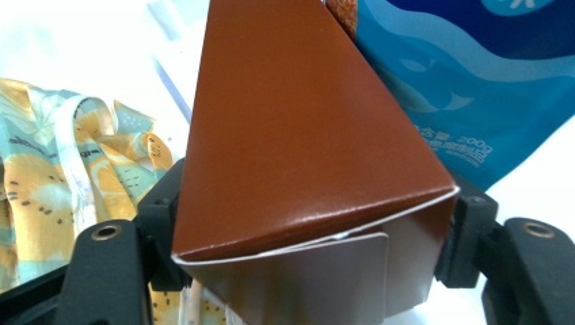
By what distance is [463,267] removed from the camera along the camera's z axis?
7.8 centimetres

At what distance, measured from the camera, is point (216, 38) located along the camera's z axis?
121mm

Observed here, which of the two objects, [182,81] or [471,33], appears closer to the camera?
[471,33]

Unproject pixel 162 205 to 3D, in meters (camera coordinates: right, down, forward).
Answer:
(-0.031, 0.011, 0.073)

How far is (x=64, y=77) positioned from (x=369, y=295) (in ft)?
0.964

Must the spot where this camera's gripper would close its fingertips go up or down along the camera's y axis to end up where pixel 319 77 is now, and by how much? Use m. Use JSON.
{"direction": "up", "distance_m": 0.031}

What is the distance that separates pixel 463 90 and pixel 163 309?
0.118m

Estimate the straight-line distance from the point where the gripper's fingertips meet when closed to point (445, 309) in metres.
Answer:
0.083

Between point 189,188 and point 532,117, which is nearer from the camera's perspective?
point 189,188

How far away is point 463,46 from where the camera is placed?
0.086m

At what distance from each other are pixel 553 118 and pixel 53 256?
0.163 m

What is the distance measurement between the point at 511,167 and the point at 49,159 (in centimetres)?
18.2

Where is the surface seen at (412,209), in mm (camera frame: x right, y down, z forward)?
(25, 9, 58)

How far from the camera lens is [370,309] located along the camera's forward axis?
7.7cm

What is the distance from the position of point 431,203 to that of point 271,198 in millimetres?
32

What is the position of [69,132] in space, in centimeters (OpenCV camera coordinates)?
(-9.6, -1.3, 12.9)

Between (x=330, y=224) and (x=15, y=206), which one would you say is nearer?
(x=330, y=224)

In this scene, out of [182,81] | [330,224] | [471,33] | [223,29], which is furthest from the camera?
[182,81]

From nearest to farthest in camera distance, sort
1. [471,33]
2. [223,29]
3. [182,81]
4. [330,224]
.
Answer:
[330,224]
[471,33]
[223,29]
[182,81]

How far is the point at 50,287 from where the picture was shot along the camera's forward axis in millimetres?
65

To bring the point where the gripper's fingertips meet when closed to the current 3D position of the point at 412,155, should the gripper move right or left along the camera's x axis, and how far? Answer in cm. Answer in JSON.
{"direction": "right", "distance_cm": 1.9}

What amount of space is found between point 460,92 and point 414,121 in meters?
0.028

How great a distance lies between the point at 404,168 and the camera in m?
0.062

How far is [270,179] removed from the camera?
66 millimetres

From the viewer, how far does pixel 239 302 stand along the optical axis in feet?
0.225

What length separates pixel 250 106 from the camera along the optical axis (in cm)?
8.4

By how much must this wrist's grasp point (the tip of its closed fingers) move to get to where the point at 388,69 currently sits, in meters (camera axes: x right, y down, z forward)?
(0.031, -0.043, 0.004)
